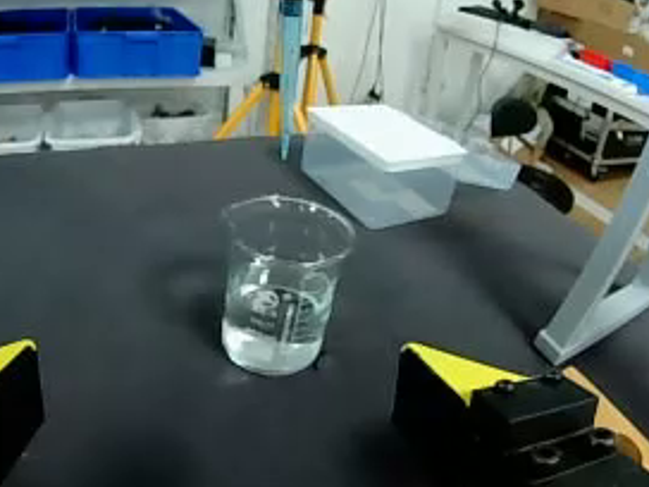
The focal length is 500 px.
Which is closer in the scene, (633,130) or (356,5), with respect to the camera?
(356,5)

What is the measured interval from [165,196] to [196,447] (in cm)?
25.2

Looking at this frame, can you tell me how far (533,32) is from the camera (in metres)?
1.947

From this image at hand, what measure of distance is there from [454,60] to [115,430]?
9.494ft

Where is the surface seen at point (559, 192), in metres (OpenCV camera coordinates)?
(0.862, -0.155, 1.686)

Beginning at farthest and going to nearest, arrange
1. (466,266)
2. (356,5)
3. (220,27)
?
1. (356,5)
2. (220,27)
3. (466,266)

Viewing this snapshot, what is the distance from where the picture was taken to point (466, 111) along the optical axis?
114.95 inches

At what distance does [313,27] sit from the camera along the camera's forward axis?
1.792m

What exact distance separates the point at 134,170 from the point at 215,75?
1.282 metres

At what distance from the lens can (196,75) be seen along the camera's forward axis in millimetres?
1527

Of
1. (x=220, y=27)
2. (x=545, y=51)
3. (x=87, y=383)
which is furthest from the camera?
(x=220, y=27)

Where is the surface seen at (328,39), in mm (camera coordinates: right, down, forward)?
(41, -985, 2320)

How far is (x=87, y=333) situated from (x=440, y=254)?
27.8cm

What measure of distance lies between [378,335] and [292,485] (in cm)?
12.5

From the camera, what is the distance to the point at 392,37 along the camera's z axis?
8.214ft

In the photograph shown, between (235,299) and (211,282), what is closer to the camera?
(235,299)

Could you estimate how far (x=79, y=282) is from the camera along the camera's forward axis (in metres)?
0.305

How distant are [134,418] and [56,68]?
1417mm

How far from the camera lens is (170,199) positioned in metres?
0.417

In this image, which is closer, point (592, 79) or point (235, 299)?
point (235, 299)

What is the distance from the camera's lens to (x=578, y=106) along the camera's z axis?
2910 mm

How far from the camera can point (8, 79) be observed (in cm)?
124.5

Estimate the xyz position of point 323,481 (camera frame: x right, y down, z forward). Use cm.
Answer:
(0.4, 11.4, 22.3)
